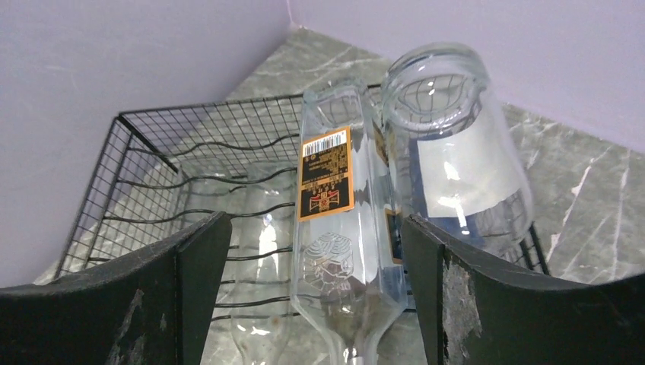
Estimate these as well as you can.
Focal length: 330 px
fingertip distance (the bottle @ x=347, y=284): 7.1 cm
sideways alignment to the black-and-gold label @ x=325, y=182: 0.4 cm to the right
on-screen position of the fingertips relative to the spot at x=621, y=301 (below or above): above
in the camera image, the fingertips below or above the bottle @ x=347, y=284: above
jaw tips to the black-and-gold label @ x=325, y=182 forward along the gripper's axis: 7.3 cm
